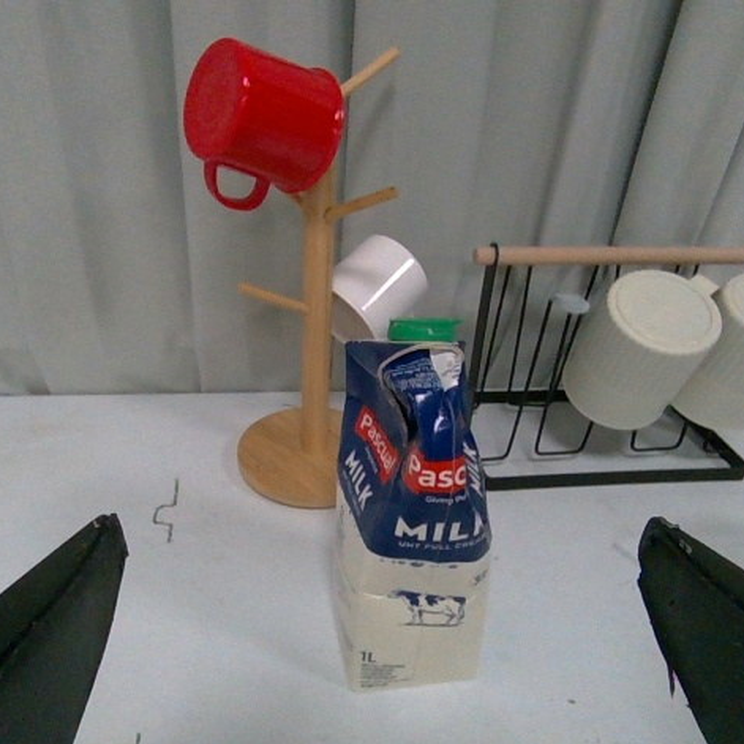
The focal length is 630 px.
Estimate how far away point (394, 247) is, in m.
0.471
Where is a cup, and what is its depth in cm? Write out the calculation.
Position in the image: (261, 114)
Edge pixels: (185, 107), (332, 157)
Size in the image = √((332 - 185)² + (157 - 107)²) = 155 px
Physical size ≈ 8.8 cm
Distance = focal length × physical size / size in the image = 630 × 8.8 / 155 = 35.8 cm
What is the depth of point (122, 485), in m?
0.494
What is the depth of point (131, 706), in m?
0.339
